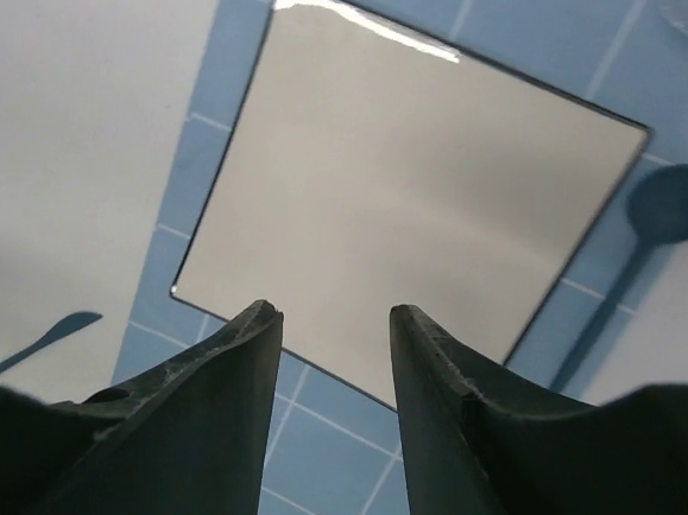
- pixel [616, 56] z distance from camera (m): 0.247
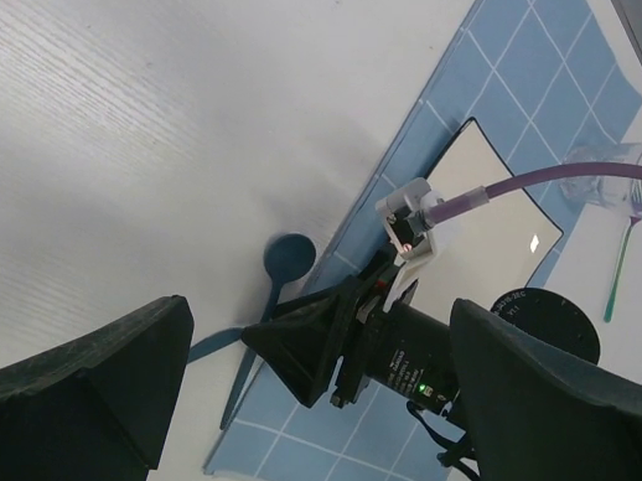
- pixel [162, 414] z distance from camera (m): 0.125
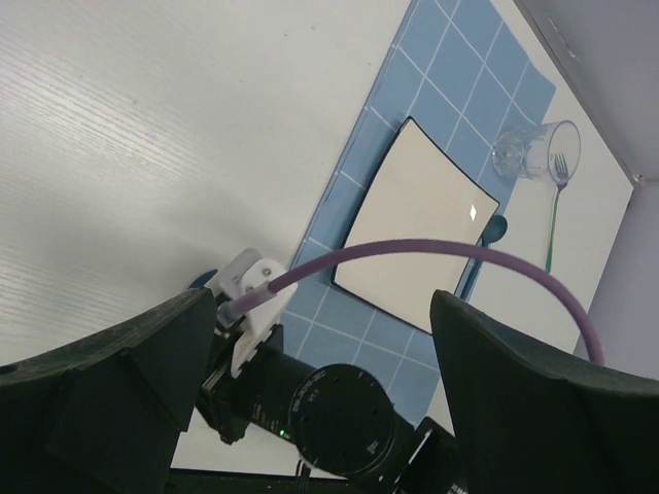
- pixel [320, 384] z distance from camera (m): 0.224
